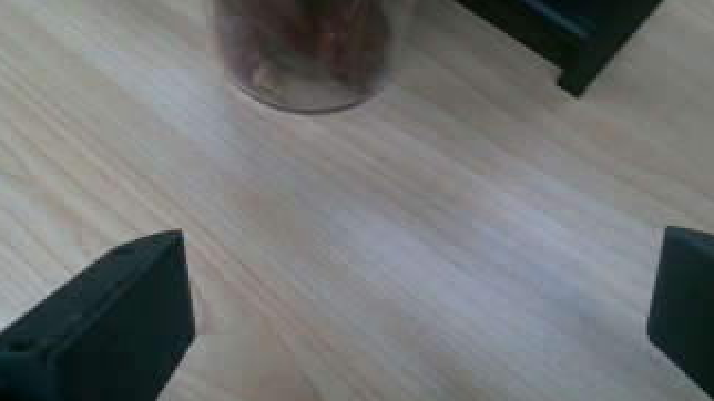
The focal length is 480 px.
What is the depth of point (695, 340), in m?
0.08
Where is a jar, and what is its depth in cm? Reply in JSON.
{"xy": [311, 1], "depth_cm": 11.7}
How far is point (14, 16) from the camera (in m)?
0.15
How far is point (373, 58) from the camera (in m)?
0.14
